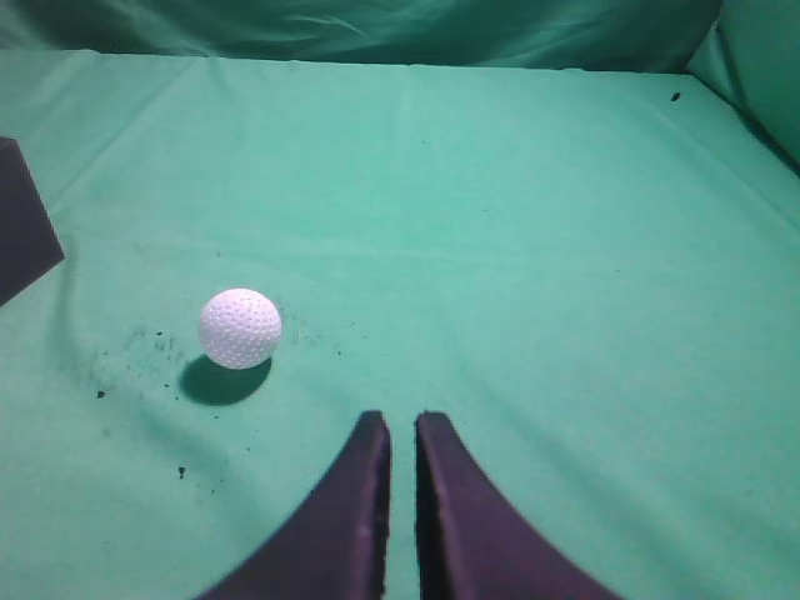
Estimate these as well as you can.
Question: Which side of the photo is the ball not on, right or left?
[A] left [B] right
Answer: [B] right

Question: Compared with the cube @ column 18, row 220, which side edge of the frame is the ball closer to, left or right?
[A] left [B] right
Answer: [B] right

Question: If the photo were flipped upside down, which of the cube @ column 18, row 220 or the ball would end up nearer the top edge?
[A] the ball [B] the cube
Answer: [A] the ball

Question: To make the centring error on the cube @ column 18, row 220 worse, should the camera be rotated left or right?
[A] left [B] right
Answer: [B] right

